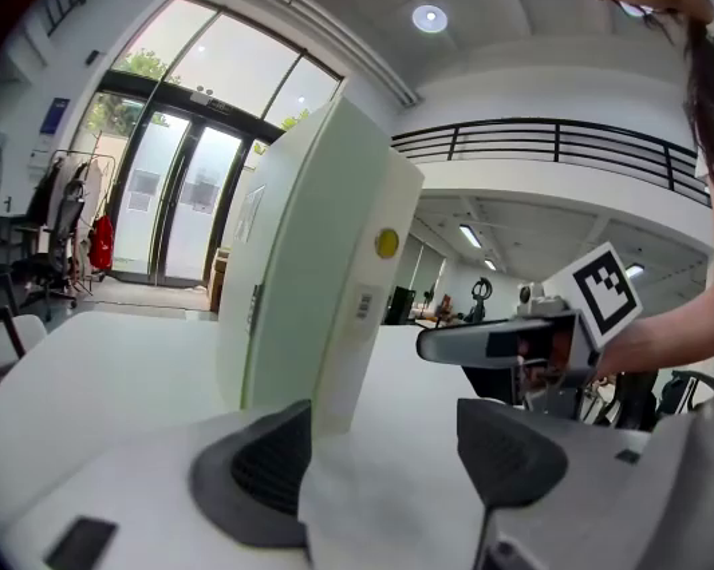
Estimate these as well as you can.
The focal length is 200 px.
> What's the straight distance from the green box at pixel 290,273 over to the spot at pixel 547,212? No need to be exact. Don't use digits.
Three hundred fifty-seven centimetres.
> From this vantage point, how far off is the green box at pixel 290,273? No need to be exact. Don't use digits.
Fourteen centimetres.
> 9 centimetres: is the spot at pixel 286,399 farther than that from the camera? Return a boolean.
True
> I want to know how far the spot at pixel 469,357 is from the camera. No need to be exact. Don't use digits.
Twelve centimetres.
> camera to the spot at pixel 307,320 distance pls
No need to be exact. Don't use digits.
Fifteen centimetres.
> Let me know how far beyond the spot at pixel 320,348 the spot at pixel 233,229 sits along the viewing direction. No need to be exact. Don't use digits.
Two hundred seventy centimetres.
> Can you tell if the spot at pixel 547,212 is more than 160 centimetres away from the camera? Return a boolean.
True
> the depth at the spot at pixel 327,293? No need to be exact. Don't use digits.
Sixteen centimetres.
